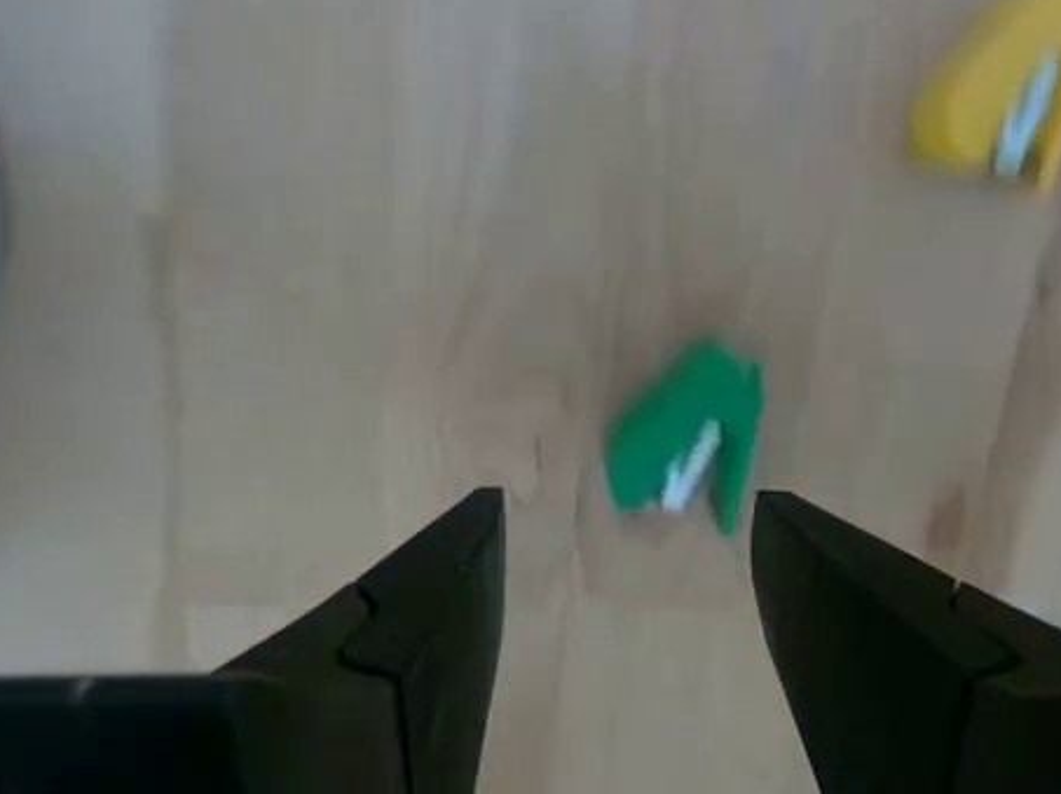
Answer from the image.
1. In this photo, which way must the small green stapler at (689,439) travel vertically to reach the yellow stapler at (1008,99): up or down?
up
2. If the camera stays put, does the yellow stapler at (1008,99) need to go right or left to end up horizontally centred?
left
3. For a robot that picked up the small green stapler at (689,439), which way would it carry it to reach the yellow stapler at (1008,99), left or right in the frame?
right
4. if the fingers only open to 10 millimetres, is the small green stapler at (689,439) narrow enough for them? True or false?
False
